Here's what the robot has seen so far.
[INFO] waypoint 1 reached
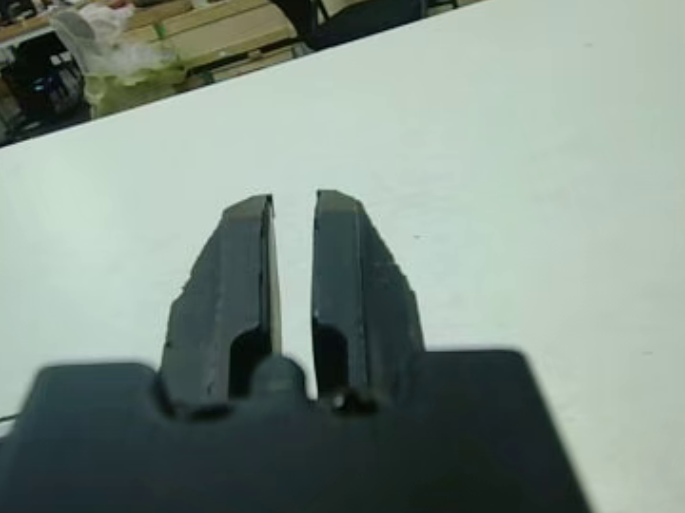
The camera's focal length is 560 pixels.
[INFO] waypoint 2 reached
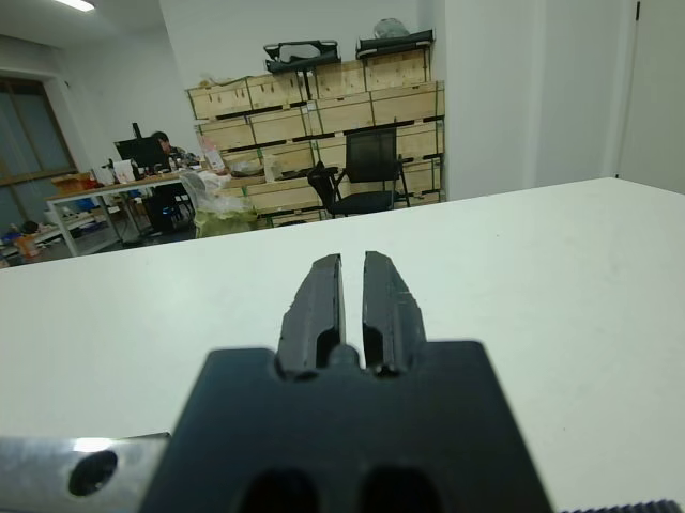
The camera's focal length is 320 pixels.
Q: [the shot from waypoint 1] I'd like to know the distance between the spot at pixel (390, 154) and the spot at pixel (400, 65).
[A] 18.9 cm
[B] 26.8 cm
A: A
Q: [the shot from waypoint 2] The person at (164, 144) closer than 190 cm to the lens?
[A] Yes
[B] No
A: B
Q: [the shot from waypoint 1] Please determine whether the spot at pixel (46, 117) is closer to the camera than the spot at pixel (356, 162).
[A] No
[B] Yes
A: A
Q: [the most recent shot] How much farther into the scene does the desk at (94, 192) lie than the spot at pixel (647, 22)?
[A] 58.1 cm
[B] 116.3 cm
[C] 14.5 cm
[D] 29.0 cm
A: B
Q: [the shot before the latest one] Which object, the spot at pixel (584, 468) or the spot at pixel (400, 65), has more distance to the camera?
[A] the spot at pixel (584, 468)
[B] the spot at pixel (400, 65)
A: B
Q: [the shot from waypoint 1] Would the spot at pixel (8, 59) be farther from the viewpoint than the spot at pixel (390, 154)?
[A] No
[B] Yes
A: B
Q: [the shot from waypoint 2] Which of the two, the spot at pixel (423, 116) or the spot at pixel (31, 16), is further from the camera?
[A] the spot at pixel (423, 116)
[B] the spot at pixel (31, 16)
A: B
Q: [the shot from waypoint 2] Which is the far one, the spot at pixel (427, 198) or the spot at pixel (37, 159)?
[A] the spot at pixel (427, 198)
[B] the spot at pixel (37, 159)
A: B
